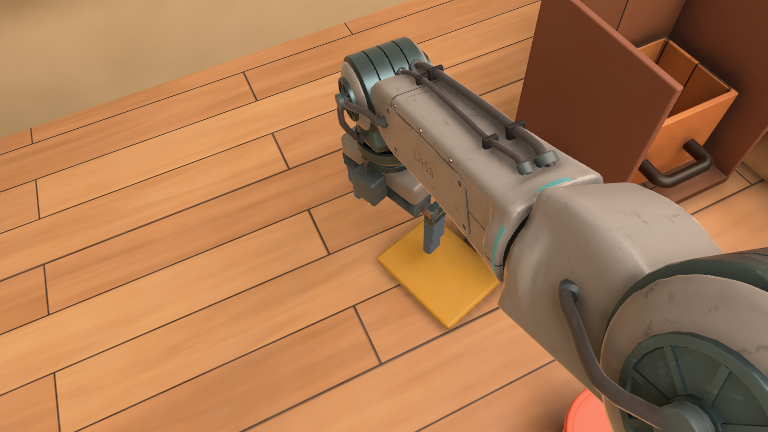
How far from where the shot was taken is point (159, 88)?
0.86 m

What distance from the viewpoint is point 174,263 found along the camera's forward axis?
0.67m

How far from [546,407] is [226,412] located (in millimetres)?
345

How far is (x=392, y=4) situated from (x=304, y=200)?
3.970 feet

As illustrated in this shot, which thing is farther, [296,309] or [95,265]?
[95,265]

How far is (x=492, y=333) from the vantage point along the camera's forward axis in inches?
23.27

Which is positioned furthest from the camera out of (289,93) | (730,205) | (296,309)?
(289,93)

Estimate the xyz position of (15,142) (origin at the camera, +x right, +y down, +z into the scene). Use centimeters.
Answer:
(-58.3, -11.6, 80.8)

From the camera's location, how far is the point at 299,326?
60.9 cm

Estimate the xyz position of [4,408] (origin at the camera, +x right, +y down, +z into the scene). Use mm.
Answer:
(-427, 217, 575)

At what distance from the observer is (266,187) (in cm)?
72.9

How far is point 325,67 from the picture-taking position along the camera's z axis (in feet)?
2.84

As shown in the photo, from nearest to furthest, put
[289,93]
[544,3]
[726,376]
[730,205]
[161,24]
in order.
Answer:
1. [726,376]
2. [544,3]
3. [730,205]
4. [289,93]
5. [161,24]

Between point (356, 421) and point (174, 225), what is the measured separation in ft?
1.20

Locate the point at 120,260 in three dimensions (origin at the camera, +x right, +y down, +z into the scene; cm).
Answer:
(-34.8, 5.9, 67.5)

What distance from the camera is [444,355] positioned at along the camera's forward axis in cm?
58.0

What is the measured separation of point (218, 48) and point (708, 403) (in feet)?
5.32

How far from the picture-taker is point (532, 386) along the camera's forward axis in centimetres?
55.6

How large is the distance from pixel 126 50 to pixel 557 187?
150.8 cm

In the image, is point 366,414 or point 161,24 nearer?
point 366,414

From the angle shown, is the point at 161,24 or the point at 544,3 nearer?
the point at 544,3

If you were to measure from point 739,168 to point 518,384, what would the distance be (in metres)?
0.45

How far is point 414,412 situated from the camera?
548 millimetres
